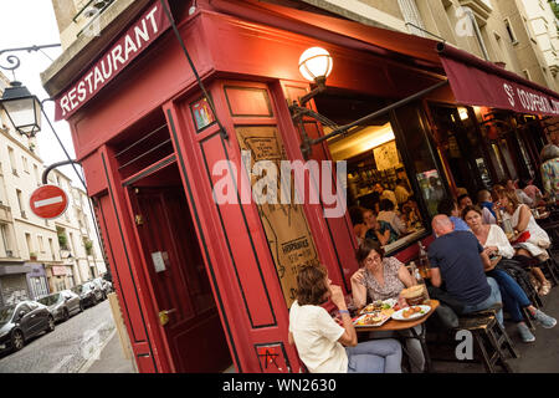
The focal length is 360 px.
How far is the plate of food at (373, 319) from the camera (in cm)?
334.1
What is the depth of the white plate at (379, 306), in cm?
364.3
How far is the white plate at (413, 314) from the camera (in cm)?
315.7
